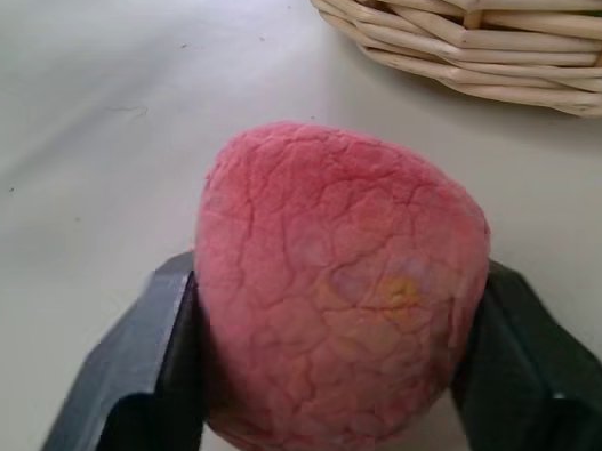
Query: For this image, is the camera closer to the pink peach seen at (340, 291) or not, when compared with the spot at pixel (561, 102)? (Y/N)
Result: Y.
Query: I'd like the distance from the camera to the spot at pixel (216, 368). Give it in centimeters.
Result: The spot at pixel (216, 368) is at a depth of 6.9 centimetres.
Query: Please tell me the depth of the spot at pixel (566, 97) as seen from the camera. Give it in centimeters.
Result: The camera is separated from the spot at pixel (566, 97) by 13.2 centimetres.
Query: Say the depth of the spot at pixel (593, 375). Give it in centimeters.
Result: Relative to the camera, the spot at pixel (593, 375) sits at a depth of 6.2 centimetres.
Query: If you measured straight from the spot at pixel (231, 203) to the pink peach seen at (340, 291) with a ruler, what would you get, in centimeters?
Result: The distance of the spot at pixel (231, 203) from the pink peach seen at (340, 291) is about 2.2 centimetres.
Query: Compute the depth of the spot at pixel (287, 353) in camera coordinates. Give it in centimeters.
Result: Seen from the camera, the spot at pixel (287, 353) lies at a depth of 6.4 centimetres.
